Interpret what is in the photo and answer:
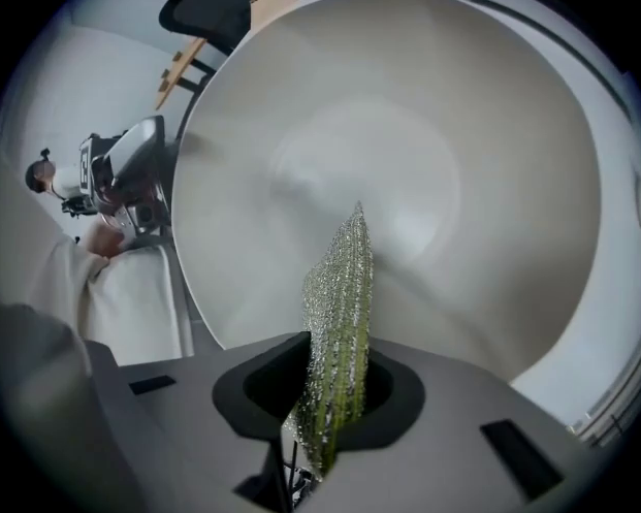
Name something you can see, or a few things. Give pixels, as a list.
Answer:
- pan [401, 145]
- scrubber [339, 299]

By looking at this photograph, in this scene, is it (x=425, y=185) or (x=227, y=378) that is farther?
(x=425, y=185)

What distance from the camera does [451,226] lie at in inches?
4.75

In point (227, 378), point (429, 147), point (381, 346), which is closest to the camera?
point (227, 378)

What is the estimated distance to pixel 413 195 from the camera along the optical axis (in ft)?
0.44

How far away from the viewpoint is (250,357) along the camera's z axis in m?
0.07

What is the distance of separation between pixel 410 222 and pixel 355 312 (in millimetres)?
114

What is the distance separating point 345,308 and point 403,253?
102mm

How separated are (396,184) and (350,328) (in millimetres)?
143

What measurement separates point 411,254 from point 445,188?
73mm

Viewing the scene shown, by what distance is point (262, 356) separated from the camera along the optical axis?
6.6 centimetres

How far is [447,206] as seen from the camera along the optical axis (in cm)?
12.1

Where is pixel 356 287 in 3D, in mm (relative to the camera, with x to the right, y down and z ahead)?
(19, 16, 79)

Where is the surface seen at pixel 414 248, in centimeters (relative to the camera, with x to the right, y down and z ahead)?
(9.1, -0.8, 13.9)

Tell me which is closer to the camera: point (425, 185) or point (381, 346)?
point (381, 346)

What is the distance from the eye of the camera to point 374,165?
146 mm

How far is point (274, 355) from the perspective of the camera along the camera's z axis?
0.222 feet

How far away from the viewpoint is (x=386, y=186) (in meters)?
0.14
